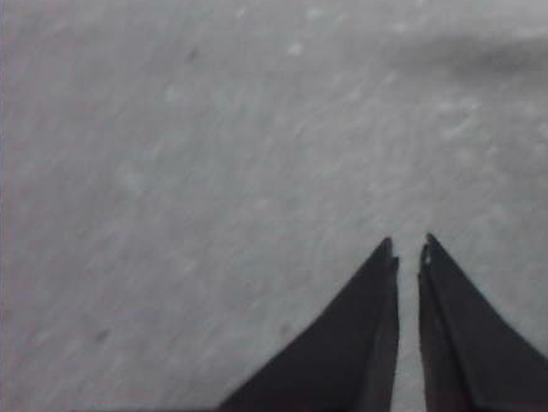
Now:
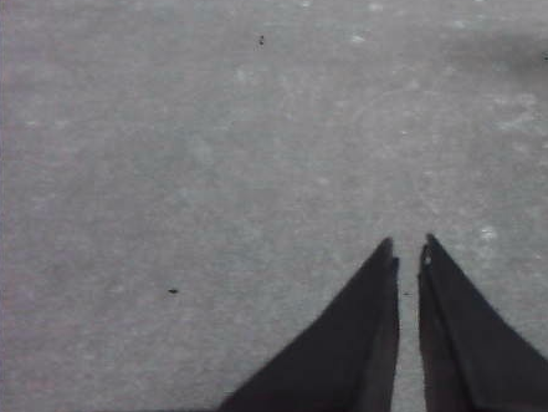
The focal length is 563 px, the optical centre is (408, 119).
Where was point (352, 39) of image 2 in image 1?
[290, 48]
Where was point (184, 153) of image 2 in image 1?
[110, 184]
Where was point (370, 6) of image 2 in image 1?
[309, 13]
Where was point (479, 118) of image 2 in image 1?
[422, 126]
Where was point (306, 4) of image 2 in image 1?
[240, 13]
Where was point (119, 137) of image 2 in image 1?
[39, 171]
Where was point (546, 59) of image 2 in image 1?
[488, 60]
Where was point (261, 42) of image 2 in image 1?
[193, 58]
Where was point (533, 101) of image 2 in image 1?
[476, 105]
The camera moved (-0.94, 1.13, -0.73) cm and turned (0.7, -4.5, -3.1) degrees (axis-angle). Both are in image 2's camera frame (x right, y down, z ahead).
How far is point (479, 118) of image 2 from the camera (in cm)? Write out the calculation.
Same point in image 1: (422, 126)
Lens distortion: small
Without the rotation = (422, 126) rotated by (-0.7, 4.5, 3.1) degrees = (466, 135)
Shift in y = 135 - 118 = 17 px
Pixels from centre = 135 - 119 = 16 px
Depth = (focal length * move down - pixels from centre * move ahead) / shift = (563 * 1.13 - 16 * (-0.73)) / 17 = (636.19 - (-11.68)) / 17 = 647.87 / 17 = 38.1 cm
